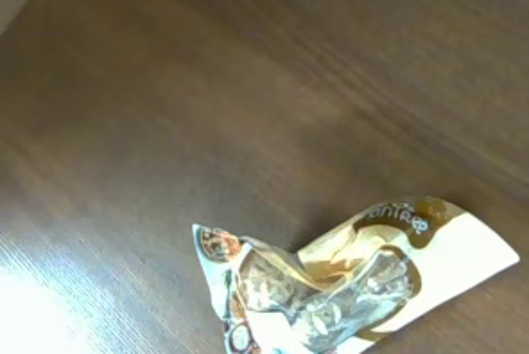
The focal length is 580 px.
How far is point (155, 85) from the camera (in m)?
0.523
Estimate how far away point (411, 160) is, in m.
0.451
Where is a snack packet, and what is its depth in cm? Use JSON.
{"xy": [309, 304], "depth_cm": 39.2}
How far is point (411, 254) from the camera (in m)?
0.393
